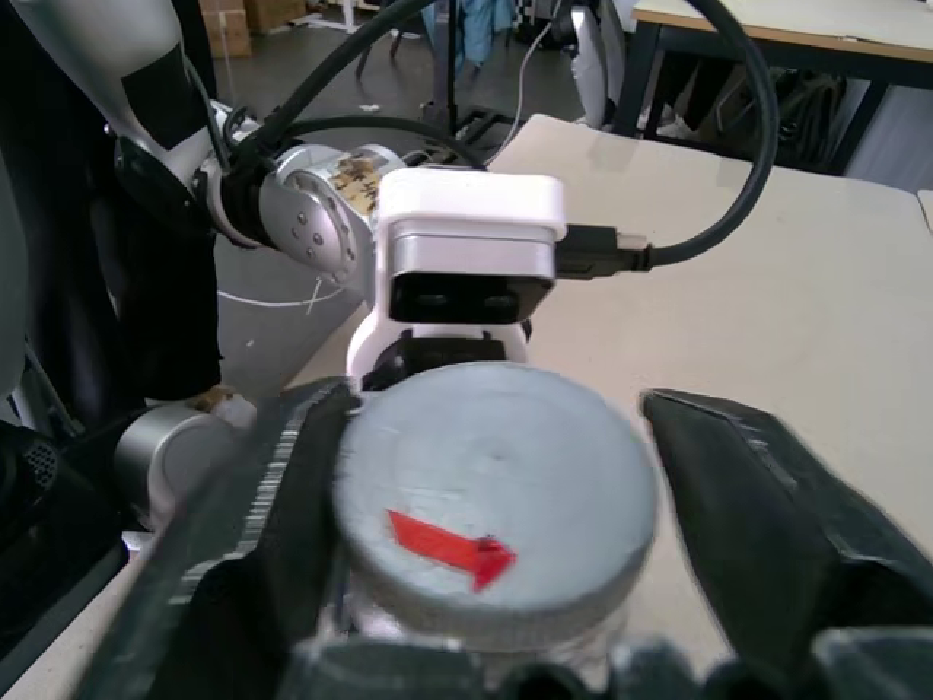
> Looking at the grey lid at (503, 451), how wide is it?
Approx. 4.4 centimeters.
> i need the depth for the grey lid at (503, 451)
Approx. 8.5 centimeters.
